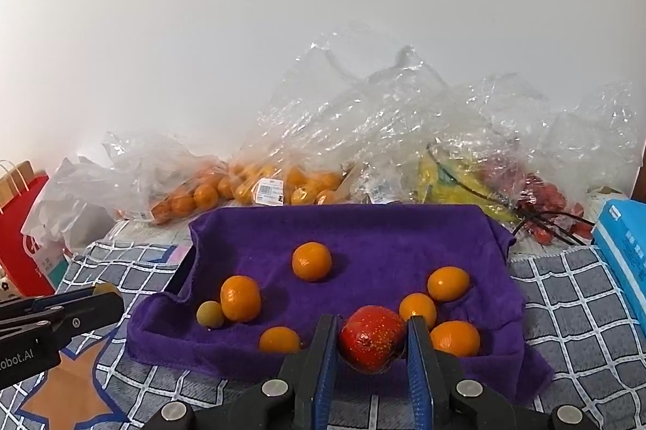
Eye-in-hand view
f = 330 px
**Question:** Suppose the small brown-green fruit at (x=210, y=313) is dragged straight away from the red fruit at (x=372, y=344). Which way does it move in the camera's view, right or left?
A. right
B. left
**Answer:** B. left

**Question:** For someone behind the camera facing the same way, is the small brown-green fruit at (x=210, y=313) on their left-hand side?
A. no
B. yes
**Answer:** B. yes

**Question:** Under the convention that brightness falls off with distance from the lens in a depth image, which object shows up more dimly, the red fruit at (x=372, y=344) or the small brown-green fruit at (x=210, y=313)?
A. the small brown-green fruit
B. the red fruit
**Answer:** A. the small brown-green fruit

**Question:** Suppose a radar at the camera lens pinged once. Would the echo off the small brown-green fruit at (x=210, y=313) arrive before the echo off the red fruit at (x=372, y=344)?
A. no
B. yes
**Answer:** A. no

